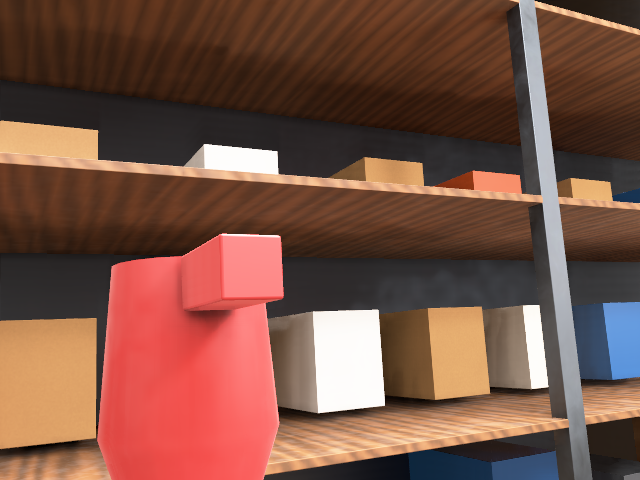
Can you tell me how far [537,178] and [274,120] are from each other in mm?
1103

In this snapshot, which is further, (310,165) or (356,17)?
(310,165)

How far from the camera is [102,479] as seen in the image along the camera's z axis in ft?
3.478

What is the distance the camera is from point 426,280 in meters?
2.536

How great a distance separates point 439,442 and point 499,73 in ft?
4.330

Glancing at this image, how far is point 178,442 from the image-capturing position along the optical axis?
0.417m

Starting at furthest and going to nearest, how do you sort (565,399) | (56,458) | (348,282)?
(348,282) > (565,399) > (56,458)

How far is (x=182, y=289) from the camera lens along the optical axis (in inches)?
17.35

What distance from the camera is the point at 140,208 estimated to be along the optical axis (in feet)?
4.514

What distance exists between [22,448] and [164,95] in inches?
47.24

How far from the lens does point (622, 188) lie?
3.201 metres

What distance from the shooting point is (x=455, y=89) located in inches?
86.74

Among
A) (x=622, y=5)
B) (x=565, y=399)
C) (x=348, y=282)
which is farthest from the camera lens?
(x=622, y=5)

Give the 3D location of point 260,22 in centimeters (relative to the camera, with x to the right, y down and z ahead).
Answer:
(-16.2, -59.3, 167.3)

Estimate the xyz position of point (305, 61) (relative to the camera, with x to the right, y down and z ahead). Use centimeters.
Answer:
(-4.5, -55.8, 192.0)

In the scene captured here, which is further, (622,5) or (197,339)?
(622,5)

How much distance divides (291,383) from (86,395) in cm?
62.6

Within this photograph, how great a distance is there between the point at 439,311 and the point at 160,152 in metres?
1.083

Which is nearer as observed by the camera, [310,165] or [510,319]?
[510,319]

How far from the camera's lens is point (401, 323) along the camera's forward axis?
6.713 ft

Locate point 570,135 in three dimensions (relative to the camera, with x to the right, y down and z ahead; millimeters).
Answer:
(1142, -476, 2800)

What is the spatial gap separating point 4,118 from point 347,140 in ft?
4.040

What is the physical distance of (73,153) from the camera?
1.511 metres
